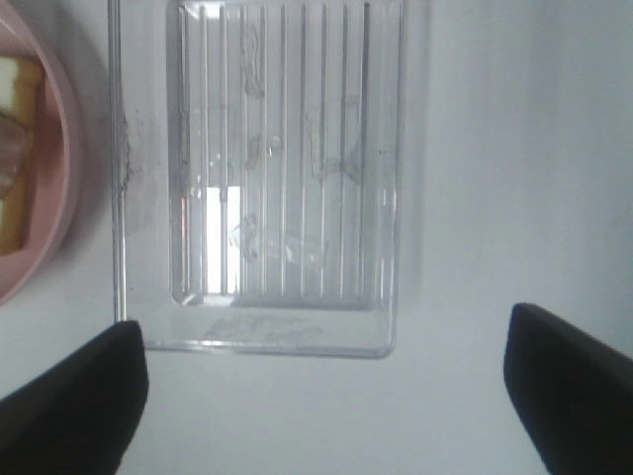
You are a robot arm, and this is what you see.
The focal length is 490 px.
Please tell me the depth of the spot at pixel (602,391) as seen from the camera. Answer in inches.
3.3

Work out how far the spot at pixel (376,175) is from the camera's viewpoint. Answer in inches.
10.3

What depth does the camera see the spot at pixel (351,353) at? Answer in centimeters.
27.3

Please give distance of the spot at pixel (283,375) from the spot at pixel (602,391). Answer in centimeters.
21.3

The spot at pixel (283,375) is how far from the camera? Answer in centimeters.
27.8

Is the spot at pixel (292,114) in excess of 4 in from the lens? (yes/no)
yes

